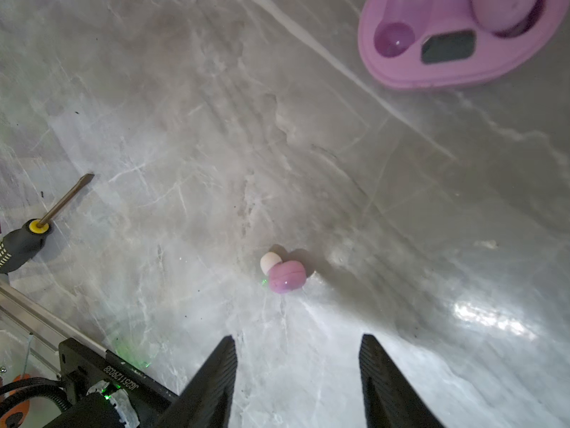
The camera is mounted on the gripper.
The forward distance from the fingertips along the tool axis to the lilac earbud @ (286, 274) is 37 mm.
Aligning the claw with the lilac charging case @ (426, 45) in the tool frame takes 48 mm right and 99 mm up.
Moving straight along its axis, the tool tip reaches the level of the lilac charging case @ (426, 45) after 37 mm.
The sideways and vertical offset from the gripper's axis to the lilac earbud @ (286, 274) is 3 mm left and 5 mm up.
